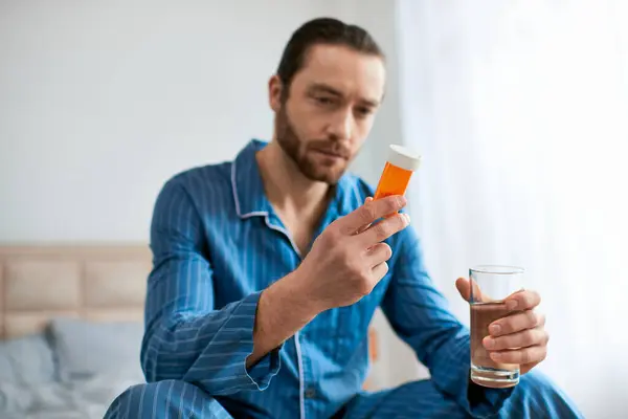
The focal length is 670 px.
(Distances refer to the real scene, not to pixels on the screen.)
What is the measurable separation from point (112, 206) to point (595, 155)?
6.54 feet

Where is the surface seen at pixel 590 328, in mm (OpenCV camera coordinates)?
(714, 306, 1721)

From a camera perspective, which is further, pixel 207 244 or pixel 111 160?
pixel 111 160

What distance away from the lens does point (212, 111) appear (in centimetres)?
311

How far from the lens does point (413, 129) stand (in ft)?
8.63

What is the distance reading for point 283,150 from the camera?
1.48 meters

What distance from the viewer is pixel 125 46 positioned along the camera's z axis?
2949mm

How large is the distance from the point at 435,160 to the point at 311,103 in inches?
46.2

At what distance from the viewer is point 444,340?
1.31 meters

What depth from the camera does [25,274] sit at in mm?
2611

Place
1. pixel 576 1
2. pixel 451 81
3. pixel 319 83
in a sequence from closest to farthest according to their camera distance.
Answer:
1. pixel 319 83
2. pixel 576 1
3. pixel 451 81

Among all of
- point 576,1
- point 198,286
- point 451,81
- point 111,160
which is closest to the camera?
point 198,286

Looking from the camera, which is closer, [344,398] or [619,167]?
[344,398]

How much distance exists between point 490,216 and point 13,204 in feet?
6.26

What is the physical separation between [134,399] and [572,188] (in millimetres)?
1265

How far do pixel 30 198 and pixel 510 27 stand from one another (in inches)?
78.5

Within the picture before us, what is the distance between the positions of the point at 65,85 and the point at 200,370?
2170mm

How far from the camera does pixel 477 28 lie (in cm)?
218

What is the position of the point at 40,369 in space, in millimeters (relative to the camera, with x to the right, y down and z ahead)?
(-945, 551, 2305)

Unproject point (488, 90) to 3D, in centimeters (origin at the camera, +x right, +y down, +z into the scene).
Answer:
(56, -38, 213)

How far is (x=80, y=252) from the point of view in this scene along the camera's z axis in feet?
8.98

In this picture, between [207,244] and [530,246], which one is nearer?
[207,244]

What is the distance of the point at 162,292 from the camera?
1.16 m
